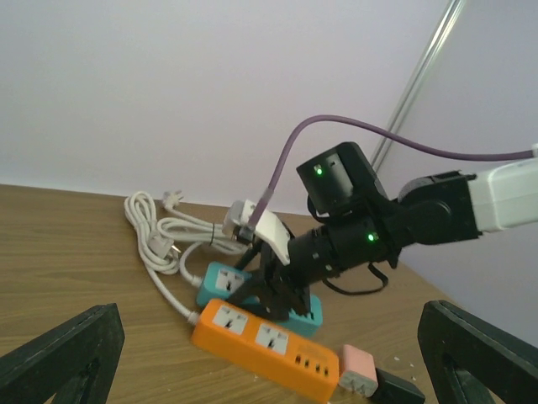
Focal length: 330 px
the teal power strip at (223, 278) lateral side: left
TCP lateral offset to the orange power strip at (229, 332): 0.041 metres left
fingertip plane to the teal power strip at (223, 278): 0.264 metres
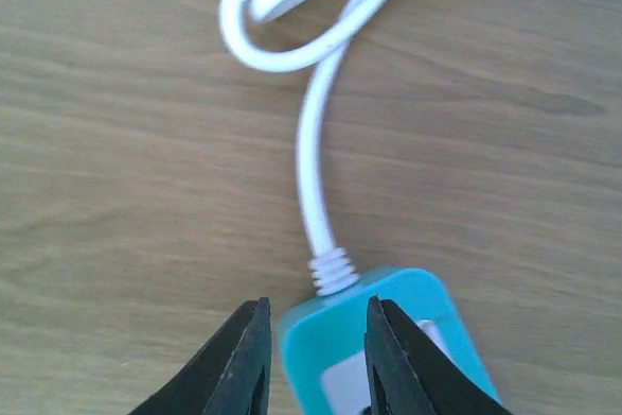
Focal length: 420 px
fingertip plane to the teal power strip at (321, 331): 0.011 metres
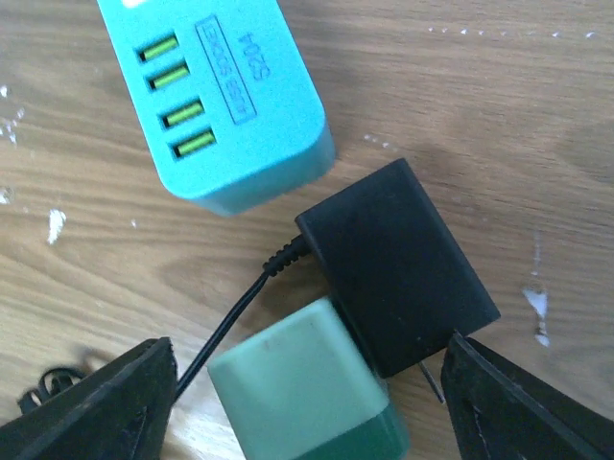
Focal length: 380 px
fingertip plane to the black plug at (408, 289): 0.006 metres
